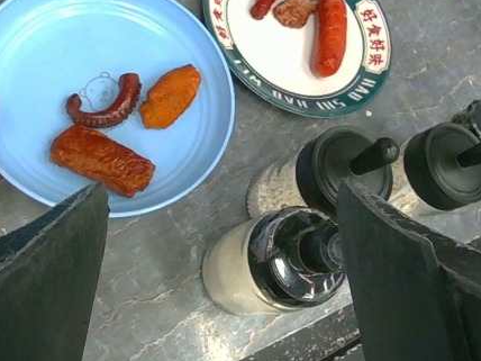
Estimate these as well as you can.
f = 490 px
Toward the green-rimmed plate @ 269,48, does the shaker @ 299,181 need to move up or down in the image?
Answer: up
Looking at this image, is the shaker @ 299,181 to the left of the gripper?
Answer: No
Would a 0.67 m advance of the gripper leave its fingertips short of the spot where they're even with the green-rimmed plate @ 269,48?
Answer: No
